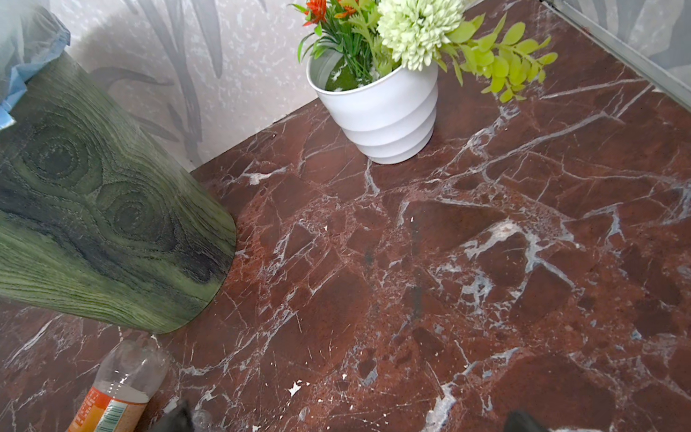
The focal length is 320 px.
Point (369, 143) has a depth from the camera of 0.35 metres.
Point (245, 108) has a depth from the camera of 0.53 metres.
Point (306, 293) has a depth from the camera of 0.34 metres.
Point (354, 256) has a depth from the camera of 0.34 metres.
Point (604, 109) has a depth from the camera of 0.31 metres.
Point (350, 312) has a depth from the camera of 0.31 metres.
